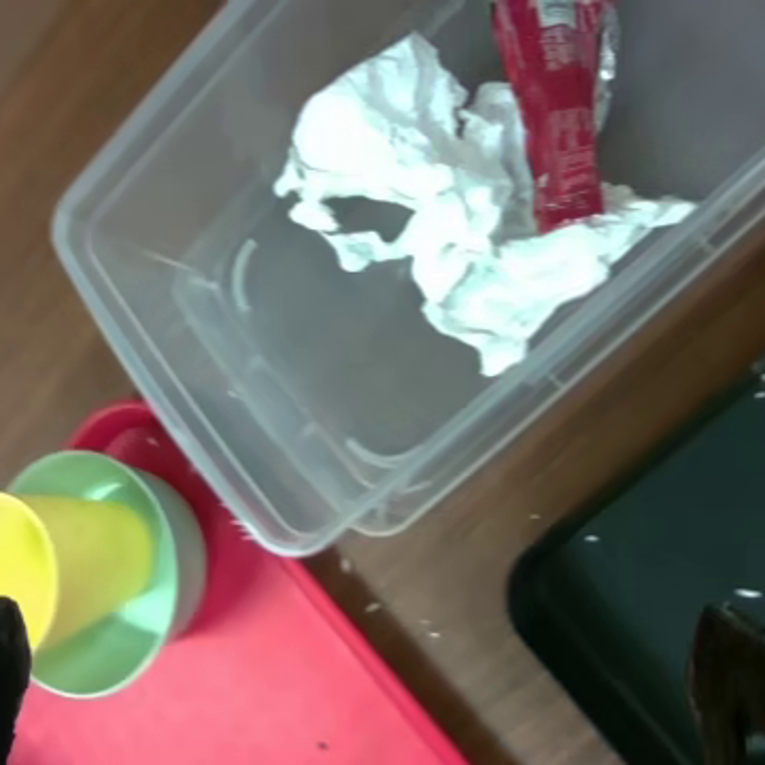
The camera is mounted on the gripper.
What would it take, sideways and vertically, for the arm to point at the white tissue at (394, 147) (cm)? right by 1, then up by 4
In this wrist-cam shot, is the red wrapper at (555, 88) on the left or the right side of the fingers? right
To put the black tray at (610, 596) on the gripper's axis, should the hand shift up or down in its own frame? down
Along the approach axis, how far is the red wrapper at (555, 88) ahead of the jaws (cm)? 24
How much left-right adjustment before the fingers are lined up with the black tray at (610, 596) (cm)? right by 11
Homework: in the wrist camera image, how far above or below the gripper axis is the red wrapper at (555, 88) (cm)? up by 6
